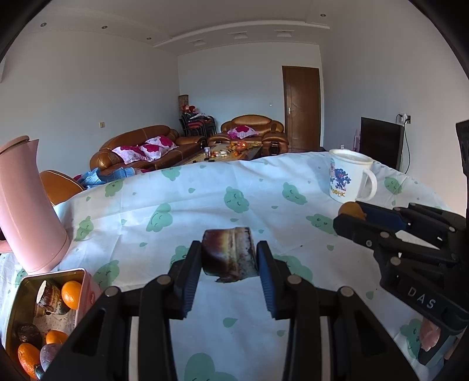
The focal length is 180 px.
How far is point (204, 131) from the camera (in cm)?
372.7
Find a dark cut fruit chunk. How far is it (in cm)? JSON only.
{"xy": [229, 254], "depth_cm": 10.7}
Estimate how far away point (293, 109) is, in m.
3.569
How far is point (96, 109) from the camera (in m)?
1.886
